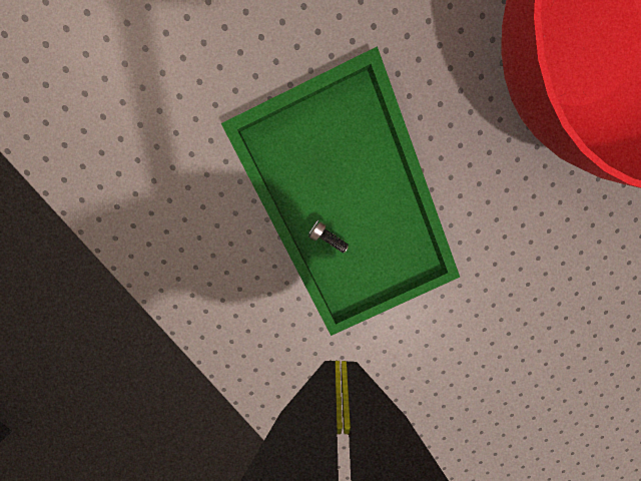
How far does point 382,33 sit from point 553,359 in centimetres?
29.1

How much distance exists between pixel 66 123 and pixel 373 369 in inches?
10.90

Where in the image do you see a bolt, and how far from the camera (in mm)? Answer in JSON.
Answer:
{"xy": [327, 235], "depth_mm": 190}

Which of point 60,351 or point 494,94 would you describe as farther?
point 60,351

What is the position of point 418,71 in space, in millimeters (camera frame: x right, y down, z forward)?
(64, -110, 183)

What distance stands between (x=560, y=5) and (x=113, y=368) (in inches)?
61.56

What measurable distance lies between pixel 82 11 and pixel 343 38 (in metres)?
0.153

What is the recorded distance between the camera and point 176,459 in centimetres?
128.8

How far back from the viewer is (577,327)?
0.237 meters

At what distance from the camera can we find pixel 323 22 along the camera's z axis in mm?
173

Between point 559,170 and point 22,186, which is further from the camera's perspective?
point 22,186

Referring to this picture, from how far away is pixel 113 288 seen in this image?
1085mm

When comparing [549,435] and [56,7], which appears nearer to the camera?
[56,7]

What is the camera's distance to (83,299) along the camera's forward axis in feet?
3.566

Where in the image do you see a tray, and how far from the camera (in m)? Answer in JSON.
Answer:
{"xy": [349, 184], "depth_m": 0.193}

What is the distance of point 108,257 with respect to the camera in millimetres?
197

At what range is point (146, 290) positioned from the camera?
0.204 metres

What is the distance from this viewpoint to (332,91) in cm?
17.9

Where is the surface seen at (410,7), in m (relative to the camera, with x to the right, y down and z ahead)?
(0.056, -0.144, 0.174)
